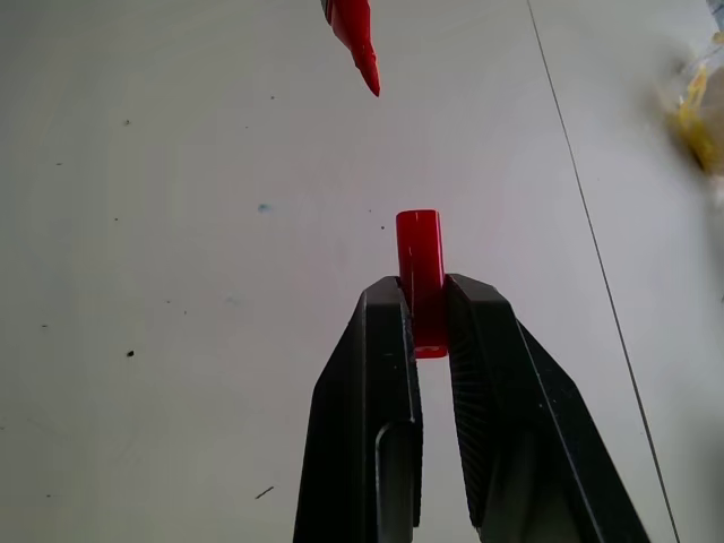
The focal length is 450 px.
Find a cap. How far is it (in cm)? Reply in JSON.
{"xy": [421, 272], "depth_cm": 9.7}
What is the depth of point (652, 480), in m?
0.200
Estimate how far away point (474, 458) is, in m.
0.069
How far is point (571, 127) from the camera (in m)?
0.287
